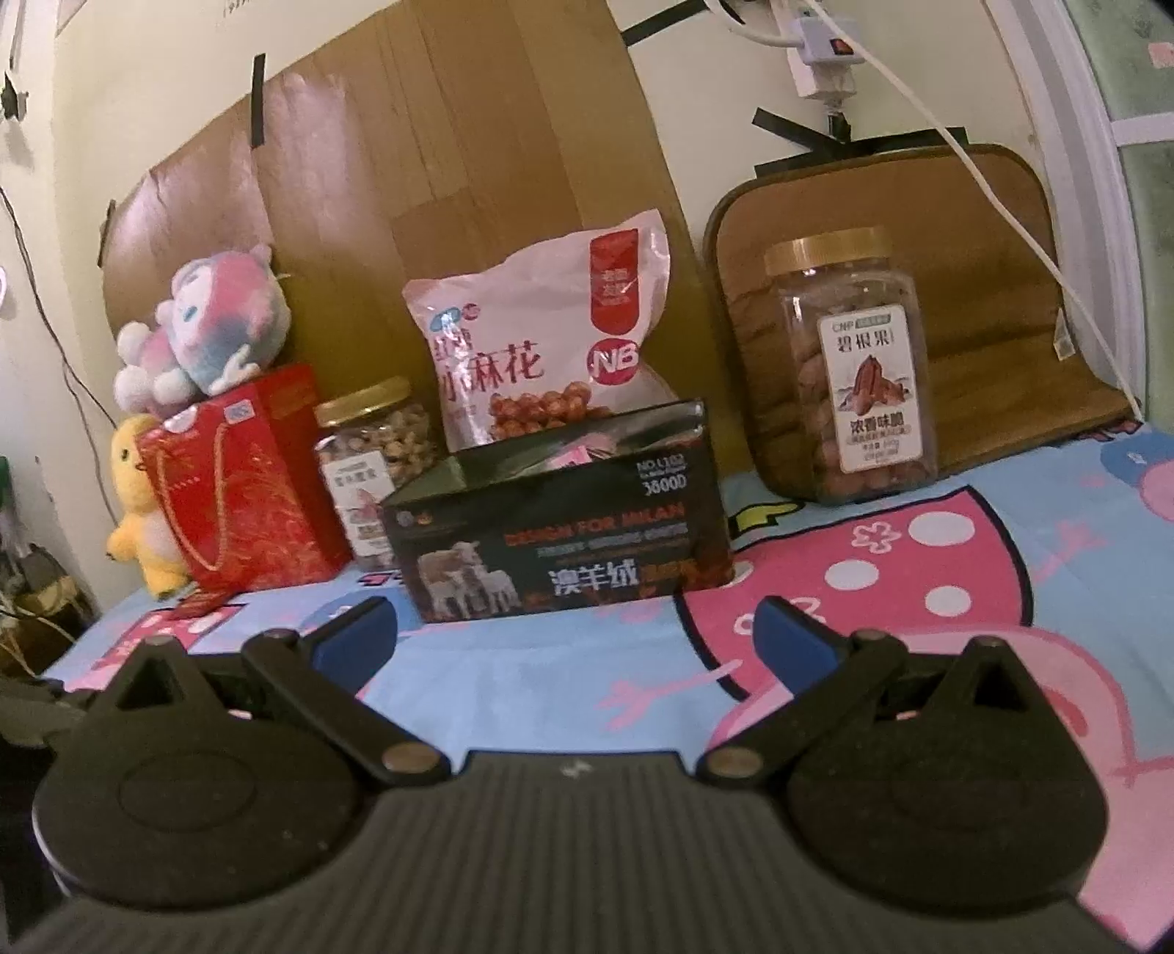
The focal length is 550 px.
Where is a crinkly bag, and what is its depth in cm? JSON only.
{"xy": [536, 343], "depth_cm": 42.2}
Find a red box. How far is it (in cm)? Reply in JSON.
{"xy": [234, 475], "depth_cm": 43.2}
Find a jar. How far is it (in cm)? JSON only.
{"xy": [850, 310], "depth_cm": 28.3}
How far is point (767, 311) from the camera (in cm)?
42.9
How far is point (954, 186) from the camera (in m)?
0.350
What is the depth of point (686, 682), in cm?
22.0
